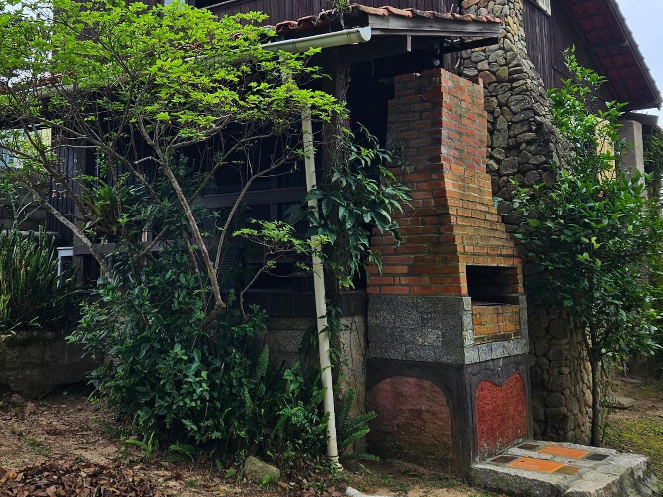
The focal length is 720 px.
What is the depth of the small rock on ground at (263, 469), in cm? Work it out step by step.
Edges: (243, 463), (278, 480)
Physical size ≈ 27.3 cm
Size in the image = √((278 - 243)² + (480 - 463)²) = 39 px
Distance from the camera = focal length · physical size / size in the image = 720 · 27.3 / 39 = 504.0 cm
